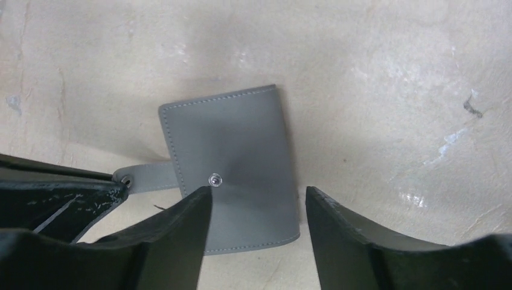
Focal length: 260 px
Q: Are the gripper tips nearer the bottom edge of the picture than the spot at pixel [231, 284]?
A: no
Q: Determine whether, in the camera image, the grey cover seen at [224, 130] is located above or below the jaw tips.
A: above
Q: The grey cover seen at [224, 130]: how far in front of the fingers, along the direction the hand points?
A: approximately 42 mm
